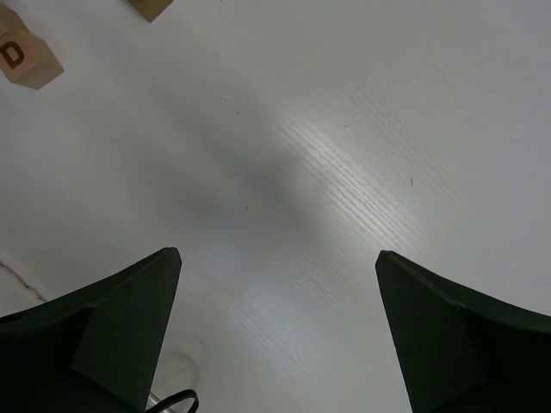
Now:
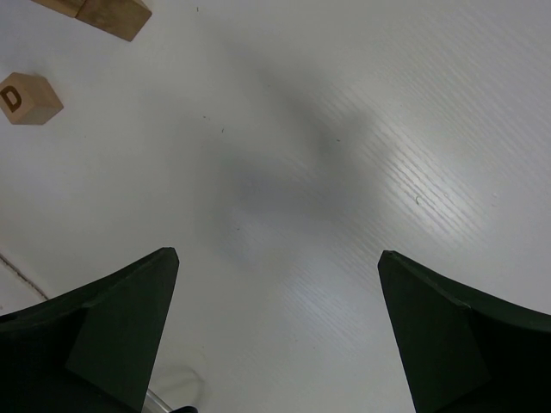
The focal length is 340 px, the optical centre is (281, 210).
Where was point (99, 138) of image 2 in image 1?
[104, 107]
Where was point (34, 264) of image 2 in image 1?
[11, 244]
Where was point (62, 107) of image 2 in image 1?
[62, 71]
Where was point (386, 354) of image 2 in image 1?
[387, 324]
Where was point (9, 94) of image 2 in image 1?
[9, 50]
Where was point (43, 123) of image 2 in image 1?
[39, 87]
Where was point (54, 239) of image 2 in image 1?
[39, 215]
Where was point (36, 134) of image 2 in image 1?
[29, 99]
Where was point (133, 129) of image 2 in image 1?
[143, 98]
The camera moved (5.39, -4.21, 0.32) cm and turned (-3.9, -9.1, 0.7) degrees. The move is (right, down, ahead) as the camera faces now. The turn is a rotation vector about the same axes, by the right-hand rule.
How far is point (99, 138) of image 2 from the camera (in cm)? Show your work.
Same point in image 1: (104, 107)
Lens distortion: small
Without the rotation = (104, 107) rotated by (3.9, 9.1, -0.7) degrees = (164, 91)
Disparity in x = 164 - 99 = 65 px
Pixels from centre = 164 - 281 = -117 px
Depth = (focal length * move right - pixels from centre * move ahead) / disparity = (340 * 5.39 - (-117) * 0.32) / 65 = (1832.6 - (-37.44)) / 65 = 1870.04 / 65 = 28.8 cm
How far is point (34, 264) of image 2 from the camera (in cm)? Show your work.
Same point in image 1: (11, 244)
Lens distortion: small
Without the rotation = (11, 244) rotated by (3.9, 9.1, -0.7) degrees = (91, 221)
Disparity in x = 91 - 34 = 57 px
Pixels from centre = 91 - 281 = -190 px
Depth = (focal length * move right - pixels from centre * move ahead) / disparity = (340 * 5.39 - (-190) * 0.32) / 57 = (1832.6 - (-60.8)) / 57 = 1893.4 / 57 = 33.2 cm
